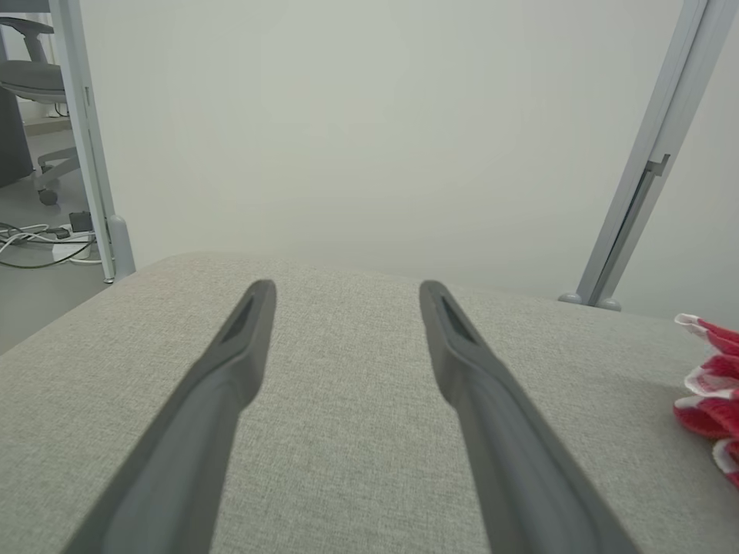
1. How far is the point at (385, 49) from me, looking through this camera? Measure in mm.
585 millimetres
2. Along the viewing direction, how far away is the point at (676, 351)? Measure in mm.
350 millimetres
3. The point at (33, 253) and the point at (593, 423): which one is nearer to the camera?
the point at (593, 423)
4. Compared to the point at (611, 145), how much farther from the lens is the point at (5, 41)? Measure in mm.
963 millimetres
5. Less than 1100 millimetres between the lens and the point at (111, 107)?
yes
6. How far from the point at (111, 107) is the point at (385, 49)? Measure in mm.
554 millimetres
